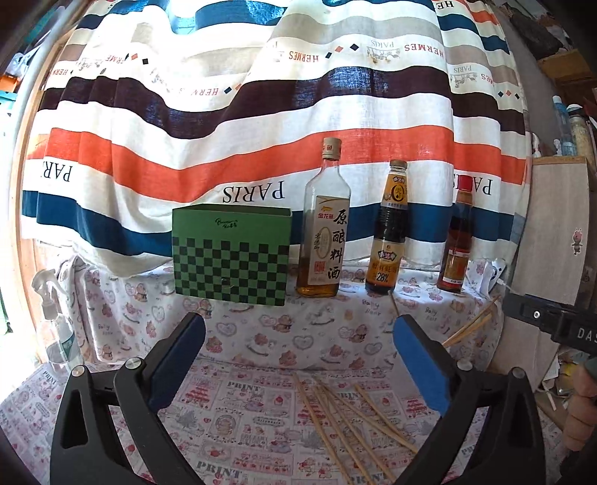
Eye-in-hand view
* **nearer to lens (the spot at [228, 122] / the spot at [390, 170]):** spot at [228, 122]
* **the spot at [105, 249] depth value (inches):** 12.2
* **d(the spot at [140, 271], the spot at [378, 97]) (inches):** 21.9
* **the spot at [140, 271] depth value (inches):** 14.2
